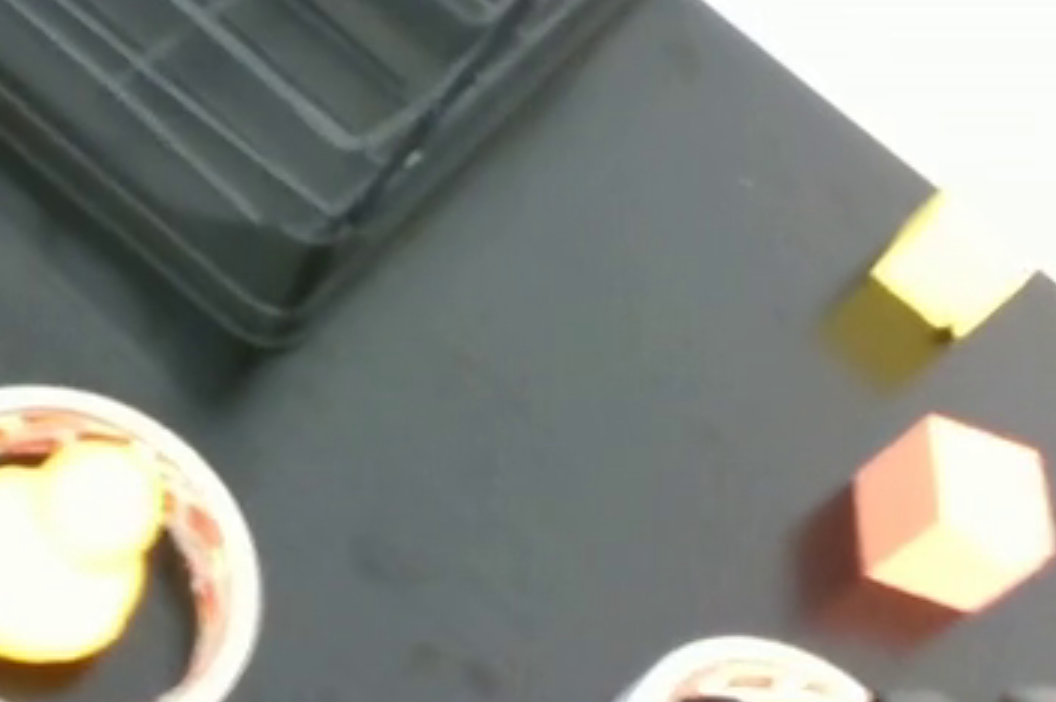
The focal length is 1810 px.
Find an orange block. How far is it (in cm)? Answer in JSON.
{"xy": [949, 499], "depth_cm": 50.0}
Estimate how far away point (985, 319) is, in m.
0.601
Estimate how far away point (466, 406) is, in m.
0.503
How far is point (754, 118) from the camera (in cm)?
61.8
